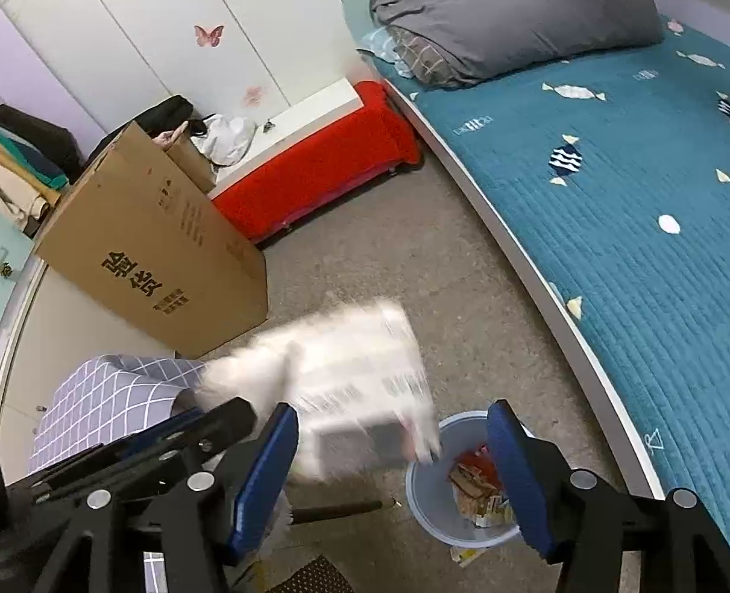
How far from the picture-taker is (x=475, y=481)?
70.6 cm

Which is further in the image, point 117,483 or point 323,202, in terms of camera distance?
point 323,202

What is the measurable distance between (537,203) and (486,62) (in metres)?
0.503

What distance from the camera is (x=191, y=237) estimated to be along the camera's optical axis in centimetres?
109.1

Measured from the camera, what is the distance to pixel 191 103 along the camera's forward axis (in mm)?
1313

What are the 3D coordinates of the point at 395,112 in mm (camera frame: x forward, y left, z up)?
(1252, -101, 678)

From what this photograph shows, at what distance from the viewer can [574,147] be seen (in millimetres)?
623

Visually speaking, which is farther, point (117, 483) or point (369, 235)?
point (369, 235)

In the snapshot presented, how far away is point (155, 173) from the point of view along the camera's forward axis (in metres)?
1.012

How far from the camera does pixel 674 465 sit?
28.9cm

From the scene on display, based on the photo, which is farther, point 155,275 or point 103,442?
point 155,275

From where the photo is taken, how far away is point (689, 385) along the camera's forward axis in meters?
0.325

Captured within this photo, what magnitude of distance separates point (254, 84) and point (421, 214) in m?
0.905

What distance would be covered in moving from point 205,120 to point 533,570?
71.65 inches

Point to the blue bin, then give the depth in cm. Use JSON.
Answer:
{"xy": [433, 520], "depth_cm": 56.9}

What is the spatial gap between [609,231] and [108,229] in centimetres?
122.8

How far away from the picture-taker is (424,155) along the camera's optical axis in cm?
148.5

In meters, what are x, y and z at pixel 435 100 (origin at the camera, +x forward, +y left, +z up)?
(0.912, -0.185, 0.542)
